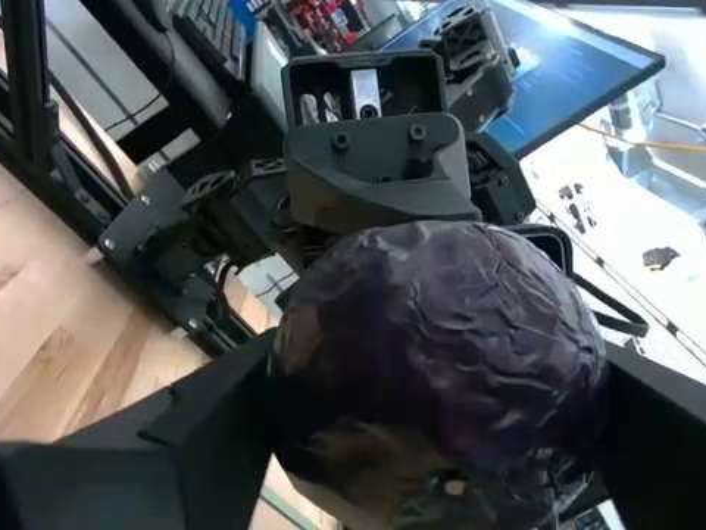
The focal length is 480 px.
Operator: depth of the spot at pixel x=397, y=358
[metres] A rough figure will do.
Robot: roughly 0.07 m
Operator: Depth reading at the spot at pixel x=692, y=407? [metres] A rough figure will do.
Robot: roughly 0.07 m
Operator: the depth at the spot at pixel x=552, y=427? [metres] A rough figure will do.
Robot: roughly 0.07 m
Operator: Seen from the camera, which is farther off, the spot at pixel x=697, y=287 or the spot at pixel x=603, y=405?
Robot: the spot at pixel x=697, y=287
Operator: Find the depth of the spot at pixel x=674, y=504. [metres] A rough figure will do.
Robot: roughly 0.07 m
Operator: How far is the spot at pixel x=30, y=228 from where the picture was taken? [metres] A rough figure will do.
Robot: roughly 0.39 m
